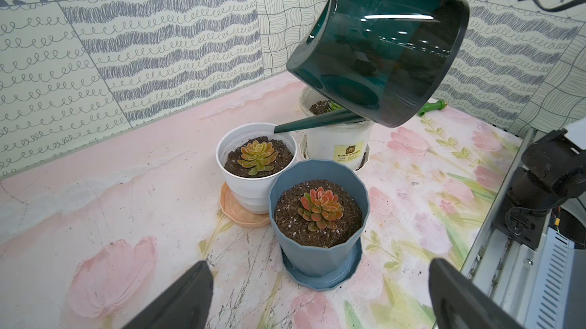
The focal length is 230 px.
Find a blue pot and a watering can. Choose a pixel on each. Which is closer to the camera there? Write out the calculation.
Blue pot: pixel (314, 260), depth ≈ 28.1 cm
Watering can: pixel (377, 51), depth ≈ 23.7 cm
Compare the depths: 23.7 < 28.1
Closer: watering can
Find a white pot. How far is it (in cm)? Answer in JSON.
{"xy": [249, 190], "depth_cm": 33.3}
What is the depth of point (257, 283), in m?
0.347
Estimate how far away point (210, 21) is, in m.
0.612
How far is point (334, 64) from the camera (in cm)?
25.1
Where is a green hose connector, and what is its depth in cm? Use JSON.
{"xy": [441, 105], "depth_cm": 69.8}
